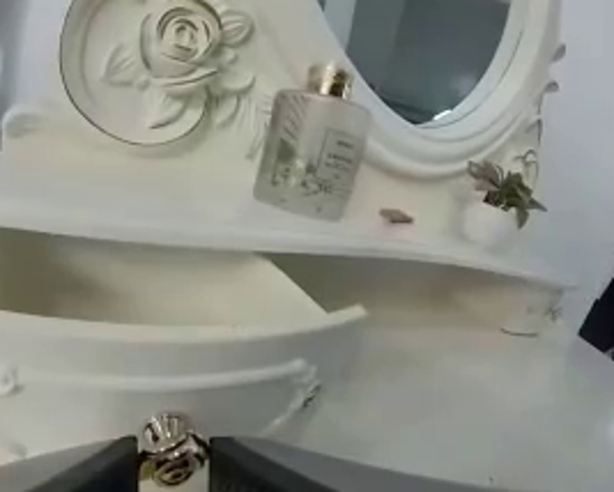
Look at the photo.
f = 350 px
Query: From the camera, how far is the spot at pixel column 79, row 47? Tell me briefly.
Result: 0.184 m.
Query: Guess how far the spot at pixel column 109, row 479 is from the lens. Tell me briefly.
Result: The spot at pixel column 109, row 479 sits about 0.070 m away.
Query: distance camera the metal knob seen at column 169, row 447
Tell me briefly.
Result: Its depth is about 0.092 m.
Query: What depth does the camera see the spot at pixel column 70, row 373 at? Tell me briefly.
Result: Roughly 0.082 m from the viewpoint.
Query: Looking at this photo, what's the depth of the spot at pixel column 274, row 139? Tell me briefly.
Result: Around 0.228 m.
Query: Report the depth value at the spot at pixel column 339, row 86. Tell me briefly.
Result: 0.229 m from the camera.
